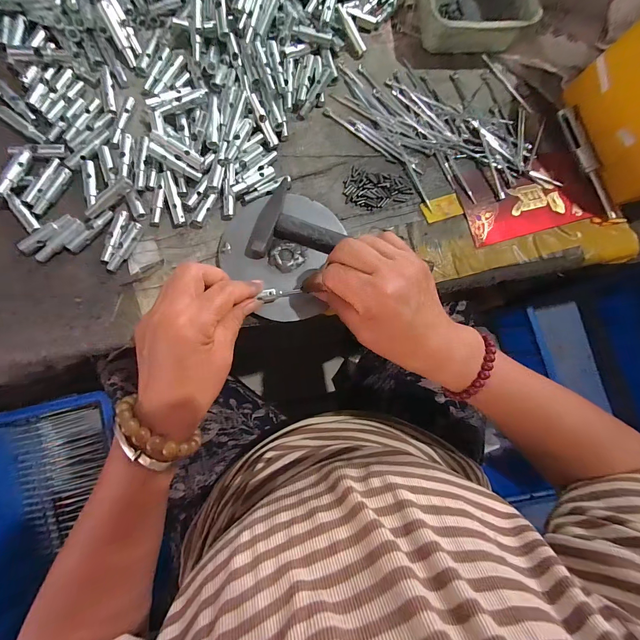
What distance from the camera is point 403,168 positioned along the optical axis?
345mm

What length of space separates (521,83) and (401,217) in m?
0.24

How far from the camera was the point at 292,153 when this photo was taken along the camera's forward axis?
334 millimetres

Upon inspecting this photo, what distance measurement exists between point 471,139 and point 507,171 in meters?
0.05

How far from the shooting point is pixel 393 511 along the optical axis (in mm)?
235

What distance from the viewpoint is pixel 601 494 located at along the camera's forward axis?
9.90 inches

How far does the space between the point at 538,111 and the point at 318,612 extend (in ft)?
1.74

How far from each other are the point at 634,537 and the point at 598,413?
0.10 metres

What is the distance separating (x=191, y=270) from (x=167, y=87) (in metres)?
0.22

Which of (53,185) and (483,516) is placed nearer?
(483,516)

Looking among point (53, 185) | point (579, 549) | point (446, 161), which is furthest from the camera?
point (446, 161)

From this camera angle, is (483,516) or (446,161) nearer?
(483,516)

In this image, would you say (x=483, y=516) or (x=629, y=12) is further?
(x=629, y=12)

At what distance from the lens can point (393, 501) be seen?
241 mm

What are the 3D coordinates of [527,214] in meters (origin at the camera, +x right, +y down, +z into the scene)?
(0.232, -0.118, 0.353)

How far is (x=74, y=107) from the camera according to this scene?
31.2 cm

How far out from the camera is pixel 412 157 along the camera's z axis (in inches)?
13.58

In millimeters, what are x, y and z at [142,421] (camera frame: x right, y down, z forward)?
(-138, 78, 245)

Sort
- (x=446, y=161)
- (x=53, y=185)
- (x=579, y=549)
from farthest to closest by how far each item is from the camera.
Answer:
1. (x=446, y=161)
2. (x=53, y=185)
3. (x=579, y=549)

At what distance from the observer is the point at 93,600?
0.812 feet

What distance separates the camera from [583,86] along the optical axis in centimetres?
35.2

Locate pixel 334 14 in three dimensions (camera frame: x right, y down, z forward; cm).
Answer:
(1.5, -33.1, 34.2)
